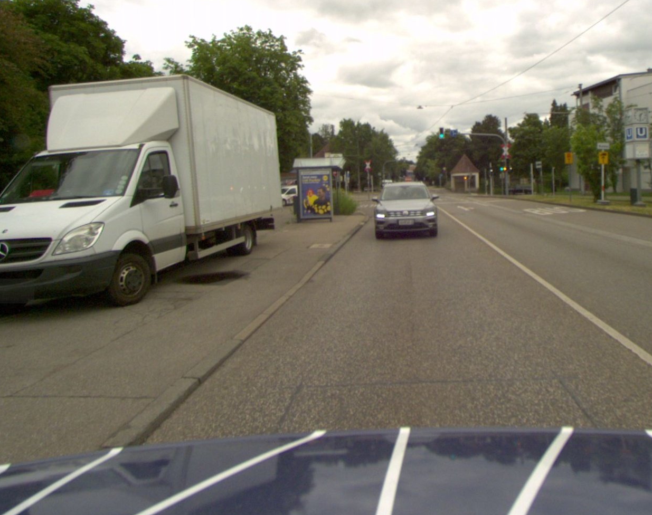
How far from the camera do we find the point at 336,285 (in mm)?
8452

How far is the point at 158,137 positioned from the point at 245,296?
278 centimetres

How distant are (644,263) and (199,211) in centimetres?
834

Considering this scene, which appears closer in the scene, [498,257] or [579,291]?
[579,291]

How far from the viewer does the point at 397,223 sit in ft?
43.3

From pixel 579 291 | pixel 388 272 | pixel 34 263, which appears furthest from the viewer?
pixel 388 272

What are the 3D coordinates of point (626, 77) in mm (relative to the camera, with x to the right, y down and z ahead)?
(27464, -16289, 38567)

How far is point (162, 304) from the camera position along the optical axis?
7641mm

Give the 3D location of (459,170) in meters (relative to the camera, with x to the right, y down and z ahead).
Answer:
(21.23, -13.74, 73.00)

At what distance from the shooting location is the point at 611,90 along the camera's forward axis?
1595 inches

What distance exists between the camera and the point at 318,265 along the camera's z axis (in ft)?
33.8

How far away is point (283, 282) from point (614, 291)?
5405 mm

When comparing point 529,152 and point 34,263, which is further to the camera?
point 529,152

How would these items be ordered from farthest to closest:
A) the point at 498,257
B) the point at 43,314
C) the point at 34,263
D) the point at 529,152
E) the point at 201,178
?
the point at 529,152, the point at 498,257, the point at 201,178, the point at 43,314, the point at 34,263

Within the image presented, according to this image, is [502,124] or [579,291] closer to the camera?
[579,291]

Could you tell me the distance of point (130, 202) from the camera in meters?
6.97

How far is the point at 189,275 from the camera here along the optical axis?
993 centimetres

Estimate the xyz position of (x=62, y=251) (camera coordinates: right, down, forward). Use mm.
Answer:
(-2970, -119, 6165)

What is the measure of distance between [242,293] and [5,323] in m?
2.96

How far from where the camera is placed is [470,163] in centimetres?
7311

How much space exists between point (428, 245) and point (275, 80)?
3534 cm

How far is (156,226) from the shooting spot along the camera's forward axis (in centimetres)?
752

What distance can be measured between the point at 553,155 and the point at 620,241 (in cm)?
4624
